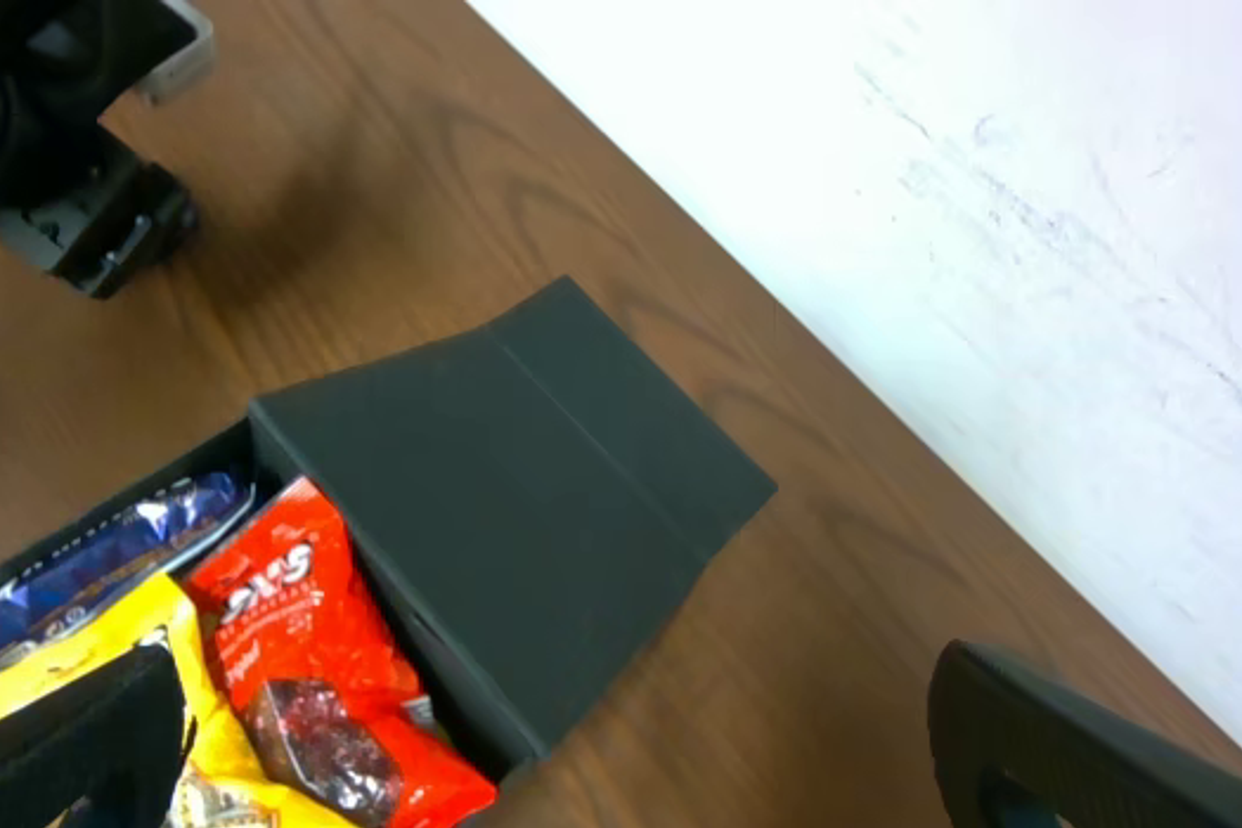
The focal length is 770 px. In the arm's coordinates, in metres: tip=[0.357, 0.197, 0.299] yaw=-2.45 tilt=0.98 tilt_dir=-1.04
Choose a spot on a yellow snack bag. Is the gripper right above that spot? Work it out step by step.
Yellow snack bag: pixel (237, 812)
Spot straight below the gripper: (402, 817)
Error right in the image ~ -0.060 m
Error up in the image ~ 0.000 m
Image right, in the arm's axes = (cos(yaw), sin(yaw)) = (cos(-2.45), sin(-2.45)) = (-0.770, -0.638)
Image up, in the arm's axes = (-sin(yaw), cos(yaw)) = (0.638, -0.770)
Move = error right * image right + error up * image up = -0.060 * (-0.770, -0.638) + 0.000 * (0.638, -0.770) = (0.046, 0.038) m
Goal = tip + move = (0.357, 0.197) + (0.046, 0.038) = (0.403, 0.235) m
Distance to move = sqrt(0.046**2 + 0.038**2) = 0.060 m
Lined up (within 0.02 m)? 0.060 >= 0.02, so no
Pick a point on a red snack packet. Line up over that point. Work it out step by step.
Red snack packet: pixel (311, 670)
Spot straight below the gripper: (402, 817)
Error right in the image ~ -0.043 m
Error up in the image ~ 0.054 m
Image right, in the arm's axes = (cos(yaw), sin(yaw)) = (cos(-2.45), sin(-2.45)) = (-0.770, -0.638)
Image up, in the arm's axes = (-sin(yaw), cos(yaw)) = (0.638, -0.770)
Move = error right * image right + error up * image up = -0.043 * (-0.770, -0.638) + 0.054 * (0.638, -0.770) = (0.068, -0.014) m
Goal = tip + move = (0.357, 0.197) + (0.068, -0.014) = (0.425, 0.183) m
Distance to move = sqrt(0.068**2 + (-0.014)**2) = 0.069 m
Lined up before moving (within 0.02 m)? 0.069 >= 0.02, so no
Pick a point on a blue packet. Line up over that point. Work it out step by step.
Blue packet: pixel (150, 542)
Spot straight below the gripper: (402, 817)
Error right in the image ~ -0.117 m
Error up in the image ~ 0.102 m
Image right, in the arm's axes = (cos(yaw), sin(yaw)) = (cos(-2.45), sin(-2.45)) = (-0.770, -0.638)
Image up, in the arm's axes = (-sin(yaw), cos(yaw)) = (0.638, -0.770)
Move = error right * image right + error up * image up = -0.117 * (-0.770, -0.638) + 0.102 * (0.638, -0.770) = (0.155, -0.004) m
Goal = tip + move = (0.357, 0.197) + (0.155, -0.004) = (0.512, 0.193) m
Distance to move = sqrt(0.155**2 + (-0.004)**2) = 0.155 m
Lined up before moving (within 0.02 m)? 0.155 >= 0.02, so no
